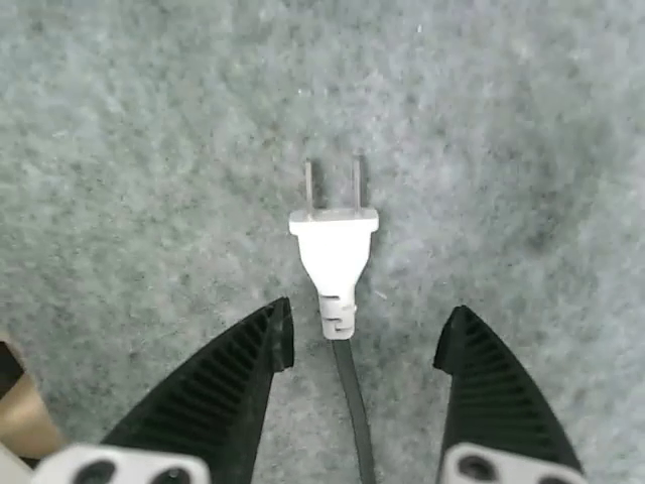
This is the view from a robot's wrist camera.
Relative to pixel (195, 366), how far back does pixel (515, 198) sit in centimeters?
4.2

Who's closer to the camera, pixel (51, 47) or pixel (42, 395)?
pixel (51, 47)

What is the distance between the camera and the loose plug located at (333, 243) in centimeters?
13.9

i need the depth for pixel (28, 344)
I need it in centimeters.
14.7

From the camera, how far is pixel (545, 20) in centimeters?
12.8

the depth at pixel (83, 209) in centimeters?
13.1

